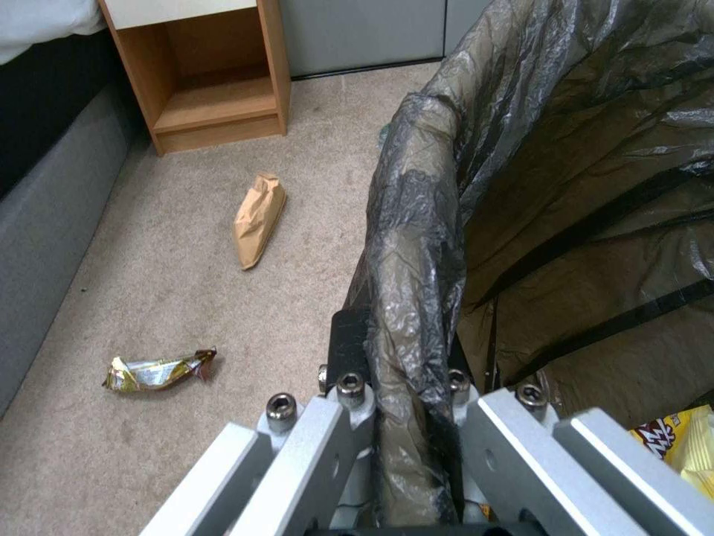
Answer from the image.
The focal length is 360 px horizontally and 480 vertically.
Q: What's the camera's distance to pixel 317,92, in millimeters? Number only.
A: 1196
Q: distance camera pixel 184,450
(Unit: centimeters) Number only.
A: 54.8
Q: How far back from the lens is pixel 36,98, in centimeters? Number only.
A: 71.1
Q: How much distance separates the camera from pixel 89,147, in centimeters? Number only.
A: 88.2
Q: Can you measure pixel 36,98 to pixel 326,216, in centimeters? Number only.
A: 59.9
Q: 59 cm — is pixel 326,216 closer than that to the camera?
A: Nope
